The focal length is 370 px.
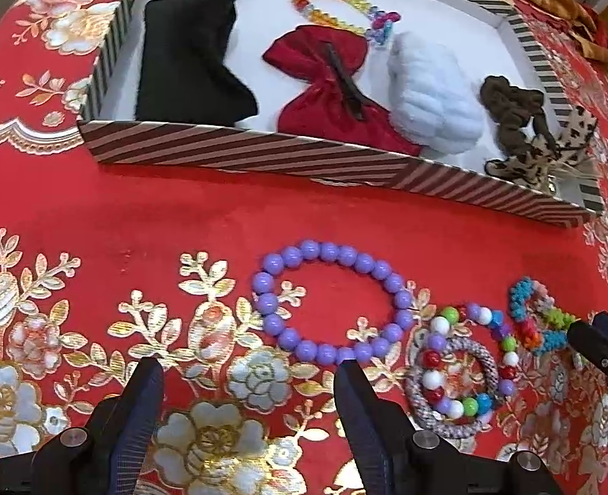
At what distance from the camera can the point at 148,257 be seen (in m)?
0.154

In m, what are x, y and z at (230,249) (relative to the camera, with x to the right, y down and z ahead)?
(-0.033, 0.001, 0.165)

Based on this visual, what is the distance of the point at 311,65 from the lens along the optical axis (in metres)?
0.195

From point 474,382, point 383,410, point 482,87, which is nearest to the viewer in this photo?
point 383,410

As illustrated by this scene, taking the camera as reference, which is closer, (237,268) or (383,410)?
(383,410)

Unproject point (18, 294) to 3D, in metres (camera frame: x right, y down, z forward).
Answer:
(-0.129, 0.019, 0.132)

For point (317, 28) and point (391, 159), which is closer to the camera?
point (391, 159)

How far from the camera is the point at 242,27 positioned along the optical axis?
0.679ft

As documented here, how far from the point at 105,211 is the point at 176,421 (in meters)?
0.101

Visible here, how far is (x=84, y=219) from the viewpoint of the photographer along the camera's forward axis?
151 mm

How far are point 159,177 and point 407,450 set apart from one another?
153 millimetres

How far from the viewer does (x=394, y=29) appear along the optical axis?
0.807 ft

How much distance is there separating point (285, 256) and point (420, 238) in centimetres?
7.8

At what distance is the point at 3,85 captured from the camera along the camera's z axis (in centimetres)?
15.2

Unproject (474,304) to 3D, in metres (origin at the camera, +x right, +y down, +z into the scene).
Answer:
(0.094, 0.029, 0.186)

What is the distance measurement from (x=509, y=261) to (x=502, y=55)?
21.6cm

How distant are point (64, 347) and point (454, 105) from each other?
0.736 feet

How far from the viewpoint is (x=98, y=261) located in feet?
0.483

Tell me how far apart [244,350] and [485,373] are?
0.441 feet

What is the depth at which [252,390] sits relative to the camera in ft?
0.491

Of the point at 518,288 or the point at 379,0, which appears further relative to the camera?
the point at 379,0

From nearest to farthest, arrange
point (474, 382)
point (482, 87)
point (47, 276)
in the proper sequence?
1. point (47, 276)
2. point (474, 382)
3. point (482, 87)

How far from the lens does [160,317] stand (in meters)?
0.148
